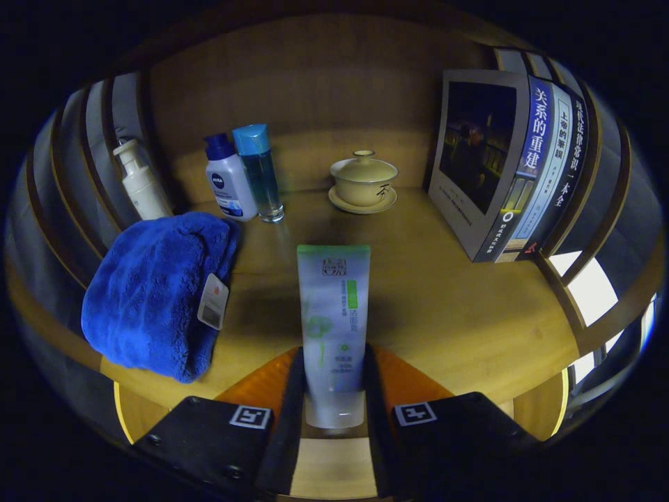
1. Quick one: depth of the saucer at (363, 209)? Roughly is fine.
11 inches
2. Can you tell me which is farther away, the dark blue cap at (219, 146) or point (487, 384)?
The dark blue cap at (219, 146)
3. Estimate the distance between the camera and the folded blue fluffy towel at (157, 293). Roughly is fine.
5 inches
